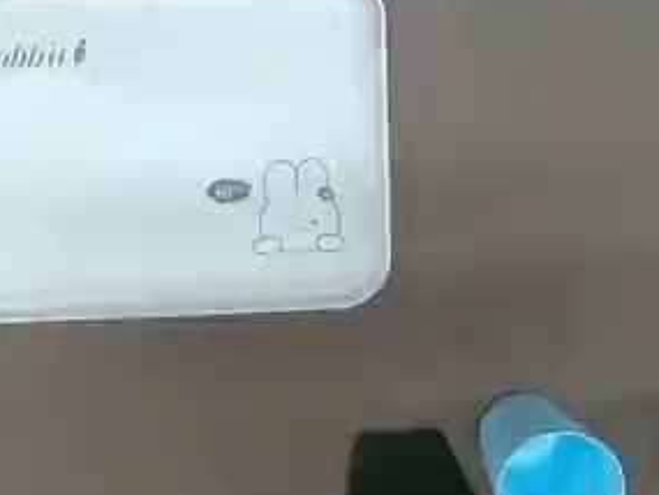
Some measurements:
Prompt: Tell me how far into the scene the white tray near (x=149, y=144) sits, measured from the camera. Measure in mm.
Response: about 573 mm

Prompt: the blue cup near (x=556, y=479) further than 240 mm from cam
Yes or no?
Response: yes

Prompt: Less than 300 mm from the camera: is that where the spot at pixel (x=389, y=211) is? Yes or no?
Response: no

